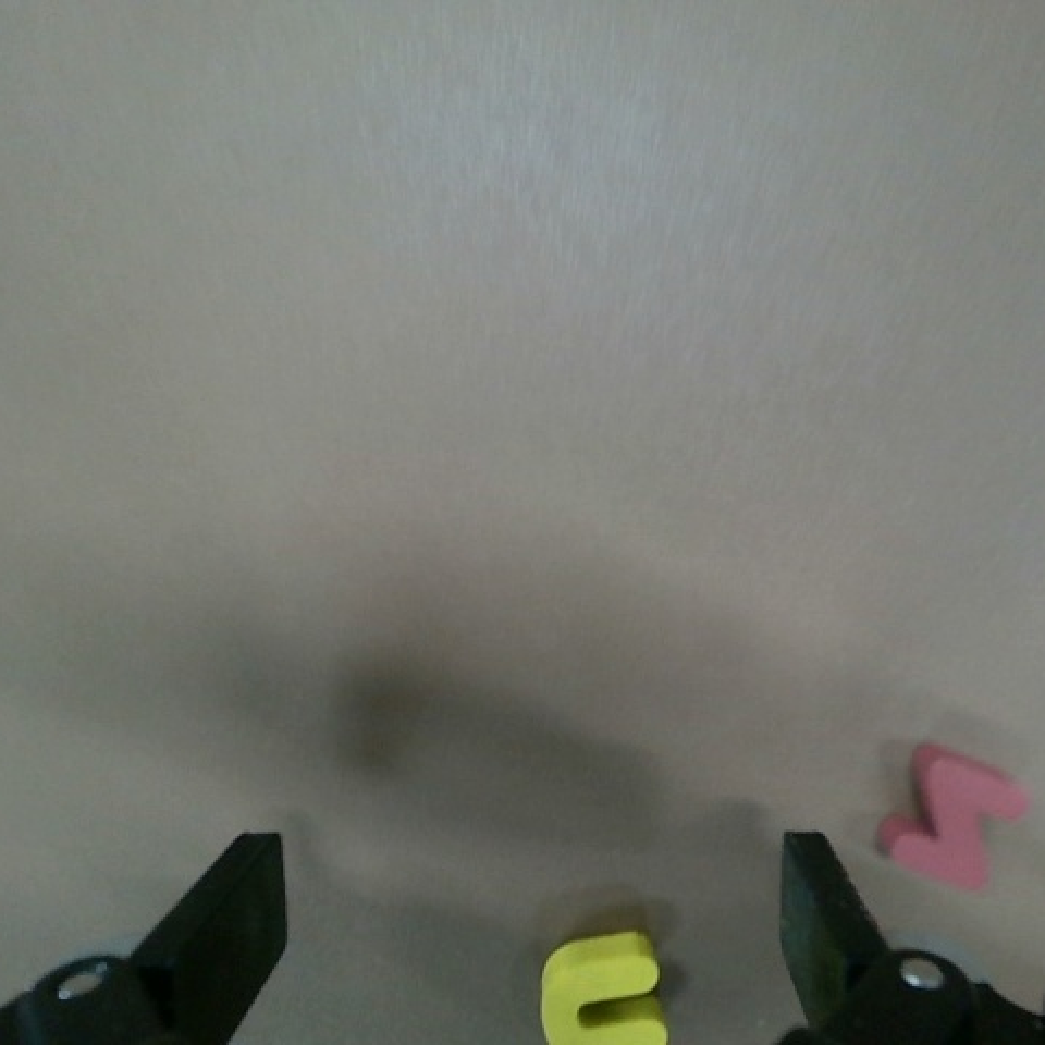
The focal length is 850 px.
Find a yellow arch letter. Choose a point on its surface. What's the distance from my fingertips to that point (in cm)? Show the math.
Where the fingertips would meet: at (535, 851), depth: about 16.4 cm
Yellow arch letter: at (604, 993), depth: about 16.1 cm
Forward = object depth - fingertip depth = 16.1 - 16.4 = -0.3 cm
Right of the fingertips: about 1.3 cm
Down from the fingertips: about 2.6 cm
Total distance = sqrt(forward^2 + right^2 + down^2) = sqrt((-0.3)^2 + 1.3^2 + 2.6^2) = 2.9 cm
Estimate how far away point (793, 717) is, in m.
0.16
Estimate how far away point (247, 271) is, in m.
0.15
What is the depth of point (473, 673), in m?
0.16
